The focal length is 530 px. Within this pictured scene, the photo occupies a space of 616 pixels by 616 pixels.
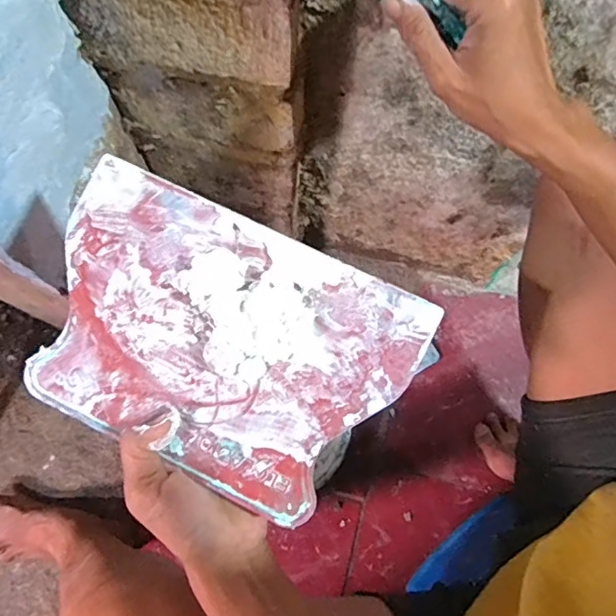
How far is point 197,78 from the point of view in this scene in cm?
44.6

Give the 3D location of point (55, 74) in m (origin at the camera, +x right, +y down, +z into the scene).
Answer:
(-0.190, -0.174, 0.412)

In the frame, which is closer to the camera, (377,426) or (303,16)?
(303,16)

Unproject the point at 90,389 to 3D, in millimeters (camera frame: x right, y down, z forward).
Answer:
(-123, 47, 294)

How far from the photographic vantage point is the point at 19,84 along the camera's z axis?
1.208 ft

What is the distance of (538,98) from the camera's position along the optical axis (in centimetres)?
33.0

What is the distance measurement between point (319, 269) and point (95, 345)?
133 millimetres

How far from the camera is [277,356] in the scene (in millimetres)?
283

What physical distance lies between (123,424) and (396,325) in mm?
160

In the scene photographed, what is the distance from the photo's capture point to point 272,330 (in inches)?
11.03

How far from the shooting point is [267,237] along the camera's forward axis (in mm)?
297

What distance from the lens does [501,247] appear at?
2.232ft

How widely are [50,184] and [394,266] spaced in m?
0.508

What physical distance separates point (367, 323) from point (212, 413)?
0.321ft

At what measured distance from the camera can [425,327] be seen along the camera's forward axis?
0.283m

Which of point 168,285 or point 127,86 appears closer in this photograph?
point 168,285

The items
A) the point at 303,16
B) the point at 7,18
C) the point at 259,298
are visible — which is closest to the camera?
the point at 259,298

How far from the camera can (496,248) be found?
2.254 feet

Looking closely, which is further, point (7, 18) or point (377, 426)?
point (377, 426)

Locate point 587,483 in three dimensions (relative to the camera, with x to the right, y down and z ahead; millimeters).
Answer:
(247, 156, 457)

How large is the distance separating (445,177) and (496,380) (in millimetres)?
337

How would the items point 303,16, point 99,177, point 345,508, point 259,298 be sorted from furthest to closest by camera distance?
point 345,508, point 303,16, point 99,177, point 259,298

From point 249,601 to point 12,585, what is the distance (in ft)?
1.820
